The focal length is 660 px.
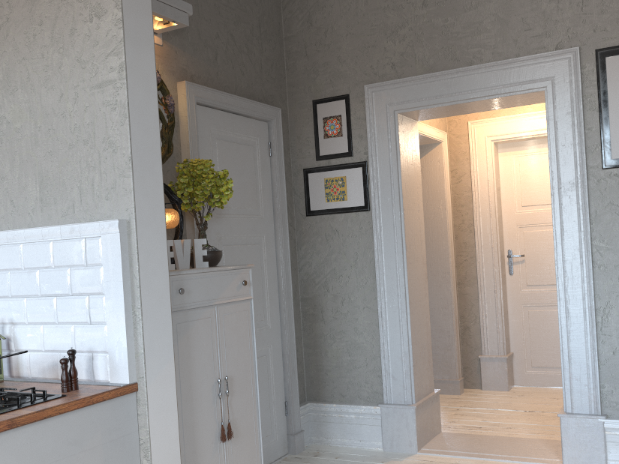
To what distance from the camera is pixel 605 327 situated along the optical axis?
3635 millimetres

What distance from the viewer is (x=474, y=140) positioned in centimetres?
583

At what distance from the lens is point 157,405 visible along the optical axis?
2760 mm

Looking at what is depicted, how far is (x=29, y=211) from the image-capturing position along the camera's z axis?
304cm

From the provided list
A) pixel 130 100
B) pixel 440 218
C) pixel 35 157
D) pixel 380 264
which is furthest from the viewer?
pixel 440 218

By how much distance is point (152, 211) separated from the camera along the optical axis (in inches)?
111

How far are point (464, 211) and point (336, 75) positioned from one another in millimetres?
2034

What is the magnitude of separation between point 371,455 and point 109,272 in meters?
2.29

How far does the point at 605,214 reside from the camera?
364 cm

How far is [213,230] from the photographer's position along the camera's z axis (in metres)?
3.85

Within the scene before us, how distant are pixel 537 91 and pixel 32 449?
315 centimetres

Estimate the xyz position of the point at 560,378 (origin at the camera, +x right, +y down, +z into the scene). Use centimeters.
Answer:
(219, 128, 563)

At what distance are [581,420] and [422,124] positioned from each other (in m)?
2.61

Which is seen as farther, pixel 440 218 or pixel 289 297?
pixel 440 218

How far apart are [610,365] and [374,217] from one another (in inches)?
66.4

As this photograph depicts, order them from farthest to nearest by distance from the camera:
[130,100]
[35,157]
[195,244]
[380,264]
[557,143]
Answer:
[380,264]
[557,143]
[195,244]
[35,157]
[130,100]

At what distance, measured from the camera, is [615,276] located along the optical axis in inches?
142

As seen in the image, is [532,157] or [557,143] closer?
[557,143]

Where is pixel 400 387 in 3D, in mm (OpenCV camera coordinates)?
(589, 1008, 4257)

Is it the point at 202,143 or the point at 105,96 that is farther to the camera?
the point at 202,143

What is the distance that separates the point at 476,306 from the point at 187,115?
331 cm

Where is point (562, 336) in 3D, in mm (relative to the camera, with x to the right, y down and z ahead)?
(1466, 605, 3744)

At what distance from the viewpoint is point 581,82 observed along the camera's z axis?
368 centimetres
